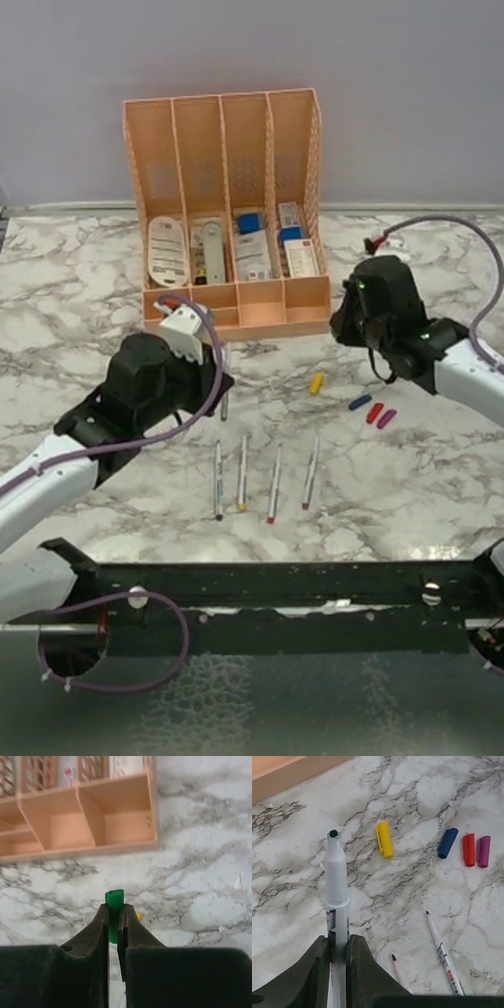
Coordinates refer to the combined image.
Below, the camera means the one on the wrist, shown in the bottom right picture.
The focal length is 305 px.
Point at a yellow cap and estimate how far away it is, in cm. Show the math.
Position in the image: (384, 839)
Edges: (381, 821), (388, 858)
Span in the image = √((388 - 381)² + (858 - 821)²) = 38 px
True span ≈ 4.3 cm
Depth = focal length × true span / span in the image = 305 × 4.3 / 38 = 34.5 cm
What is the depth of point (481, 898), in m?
0.364
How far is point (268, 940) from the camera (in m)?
0.282
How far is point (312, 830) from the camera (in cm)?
32.2
